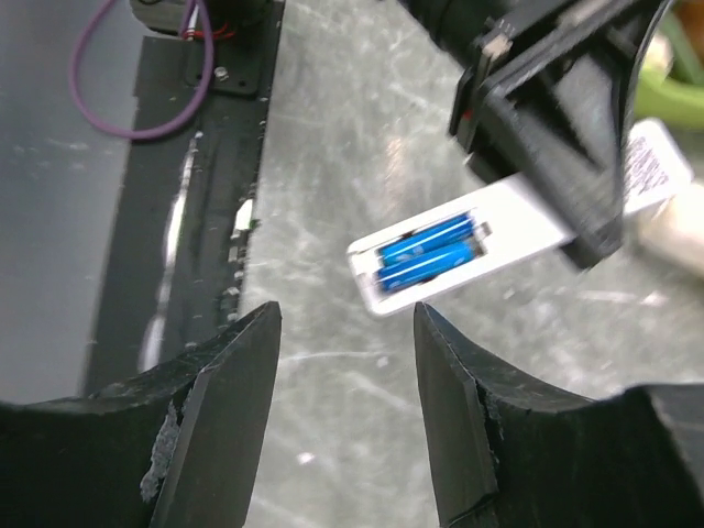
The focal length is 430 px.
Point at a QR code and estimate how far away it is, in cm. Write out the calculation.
Location: (646, 175)
Edges: (629, 149), (648, 190)
Size in pixels = √((648 − 629)² + (190 − 149)²) = 45 px
Real size ≈ 2.0 cm
Distance = focal length × real size / size in pixels = 430 × 2.0 / 45 = 19.1 cm
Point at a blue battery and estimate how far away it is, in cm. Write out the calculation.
Location: (458, 228)
Edges: (381, 260), (472, 222)
Size in pixels = √((472 − 381)² + (260 − 222)²) = 99 px
Real size ≈ 4.2 cm
Distance = focal length × real size / size in pixels = 430 × 4.2 / 99 = 18.2 cm
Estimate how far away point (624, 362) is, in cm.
43.1
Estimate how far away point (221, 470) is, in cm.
8.9
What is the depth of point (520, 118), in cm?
18.3
